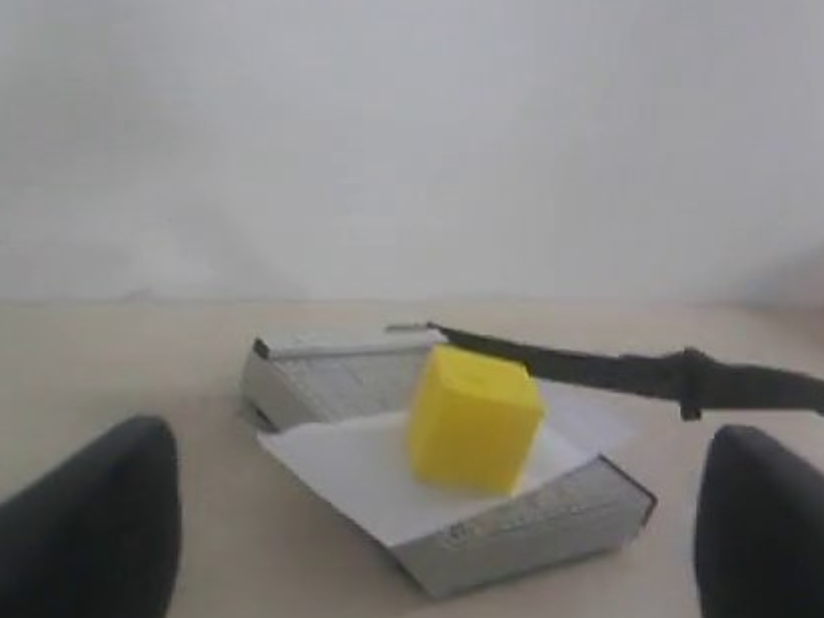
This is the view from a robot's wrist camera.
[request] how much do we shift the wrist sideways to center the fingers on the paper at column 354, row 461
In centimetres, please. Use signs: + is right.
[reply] -4.7
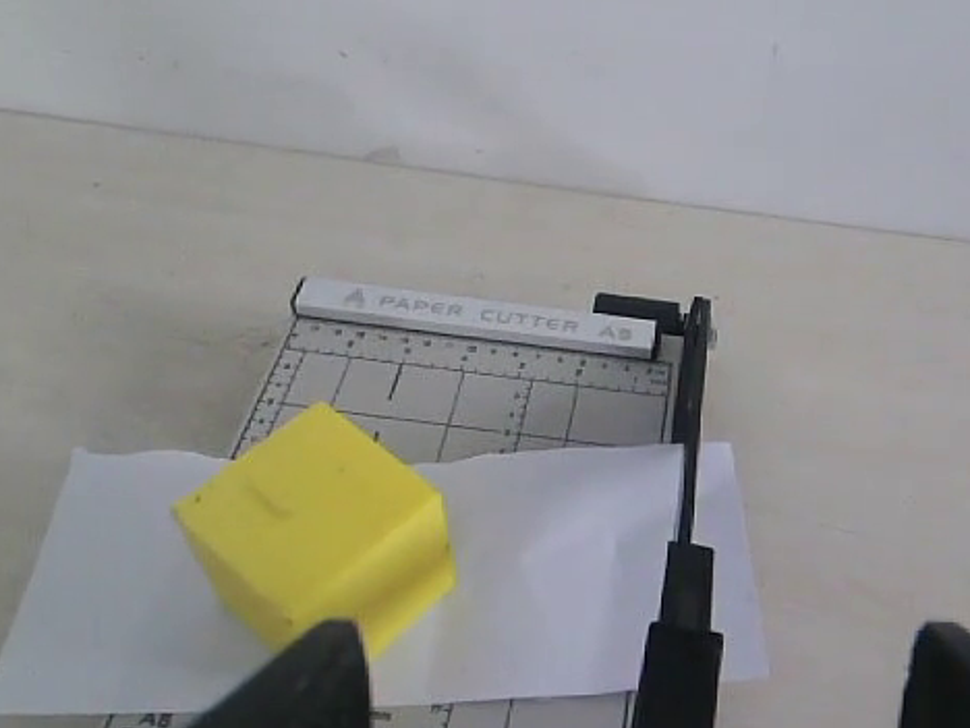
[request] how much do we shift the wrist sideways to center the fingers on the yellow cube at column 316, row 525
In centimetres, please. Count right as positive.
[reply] -10.1
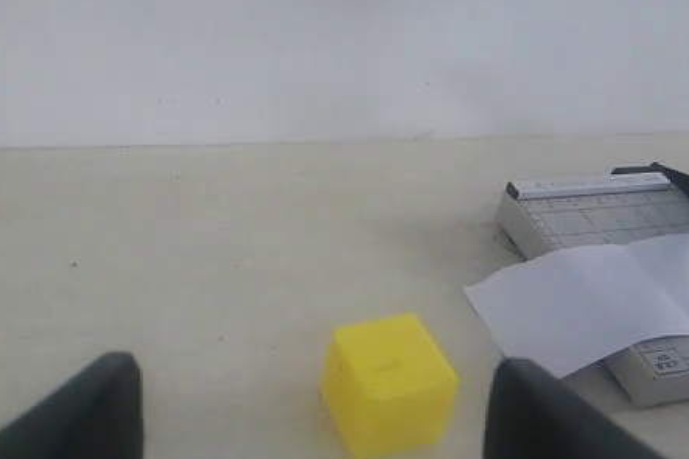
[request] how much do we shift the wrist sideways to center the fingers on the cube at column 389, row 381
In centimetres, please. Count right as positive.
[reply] 4.6
